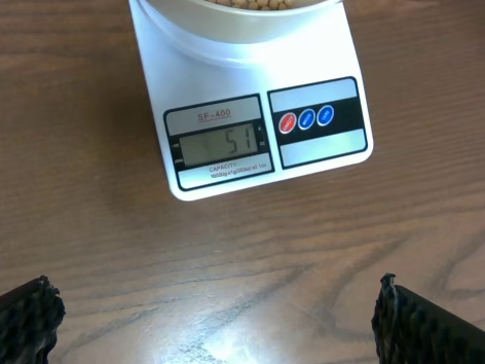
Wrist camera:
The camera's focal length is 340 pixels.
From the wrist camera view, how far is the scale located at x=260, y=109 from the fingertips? The fingertips are 16.2 centimeters from the scale.
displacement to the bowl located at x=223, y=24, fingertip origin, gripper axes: Move 0.2 centimeters right, 7.1 centimeters up and 11.1 centimeters forward.
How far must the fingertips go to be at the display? The display is 14.5 centimeters away.
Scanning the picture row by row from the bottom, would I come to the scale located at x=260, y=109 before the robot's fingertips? No.
